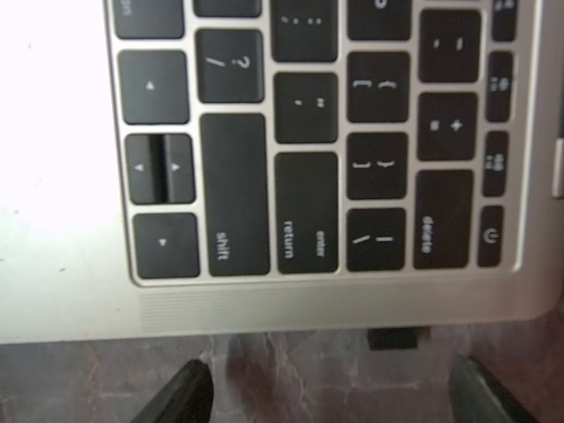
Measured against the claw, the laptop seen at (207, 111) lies left.
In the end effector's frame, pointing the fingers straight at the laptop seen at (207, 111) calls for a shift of 3.1cm to the left and 6.5cm up.
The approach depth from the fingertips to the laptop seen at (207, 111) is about 2.2cm.
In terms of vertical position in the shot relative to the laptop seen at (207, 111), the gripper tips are further down.
